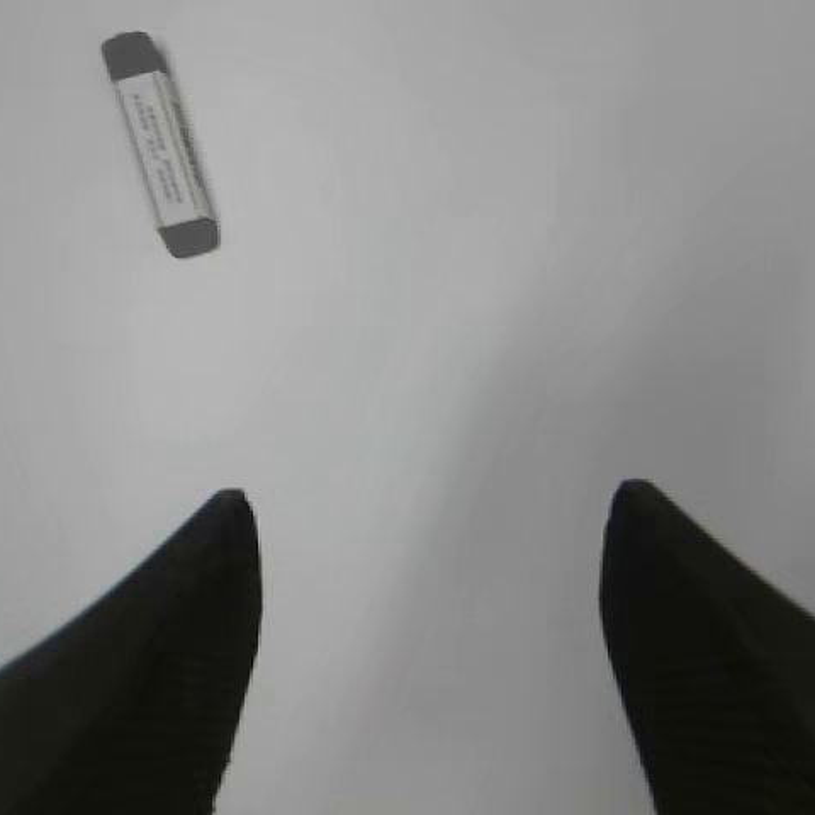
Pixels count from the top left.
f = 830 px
left-right and up-down from the gripper axis to the eraser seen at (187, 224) - Left by 2.8 inches; up by 0.4 inches.
forward TCP travel left to the eraser - 5.9 inches.
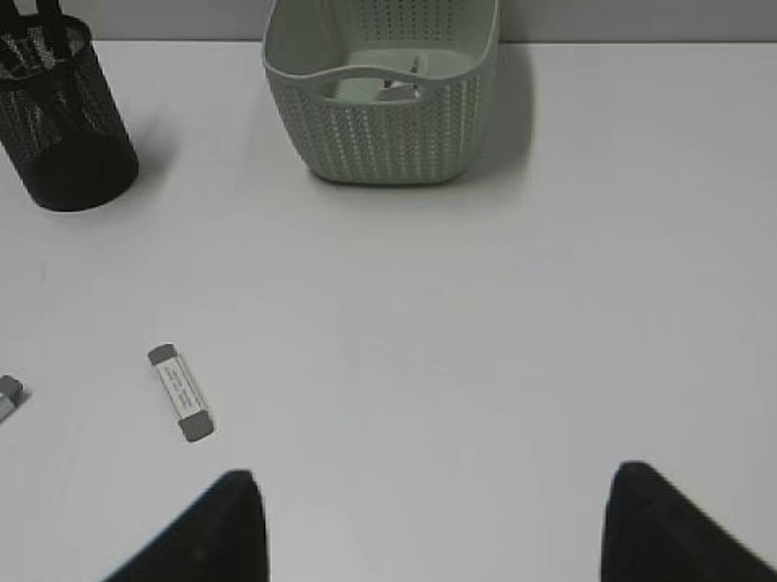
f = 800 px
forward TCP travel left to the grey-and-white eraser seen at (191, 411) - 11.1 inches.
